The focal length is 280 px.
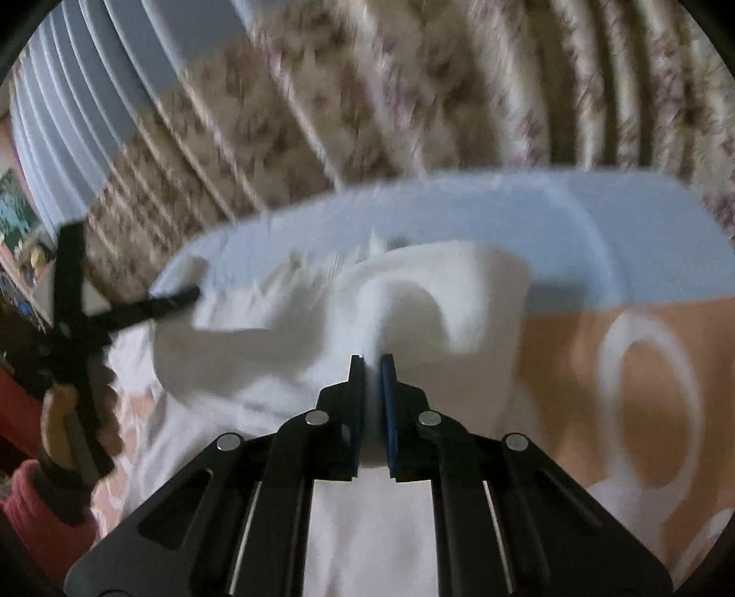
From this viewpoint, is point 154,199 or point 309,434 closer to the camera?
point 309,434

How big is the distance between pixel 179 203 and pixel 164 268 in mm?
697

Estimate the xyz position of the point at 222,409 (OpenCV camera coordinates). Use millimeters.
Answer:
(-100, 79, 164)

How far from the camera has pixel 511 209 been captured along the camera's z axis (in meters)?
0.279

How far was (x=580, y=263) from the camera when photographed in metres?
0.201

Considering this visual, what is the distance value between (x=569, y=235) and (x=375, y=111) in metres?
0.500

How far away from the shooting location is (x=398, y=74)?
1.198 ft

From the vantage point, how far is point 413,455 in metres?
0.067

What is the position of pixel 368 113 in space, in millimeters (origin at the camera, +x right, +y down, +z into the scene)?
(0, -404, 543)

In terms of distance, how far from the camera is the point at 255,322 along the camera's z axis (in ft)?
0.993

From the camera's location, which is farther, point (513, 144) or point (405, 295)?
point (513, 144)

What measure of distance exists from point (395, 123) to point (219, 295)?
42.9 centimetres

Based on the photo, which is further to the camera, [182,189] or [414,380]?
[182,189]

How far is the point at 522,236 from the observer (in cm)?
24.8

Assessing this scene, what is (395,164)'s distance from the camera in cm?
64.1

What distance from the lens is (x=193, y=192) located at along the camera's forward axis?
27.47 inches

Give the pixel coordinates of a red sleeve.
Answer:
[42,515]

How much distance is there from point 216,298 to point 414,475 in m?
0.360
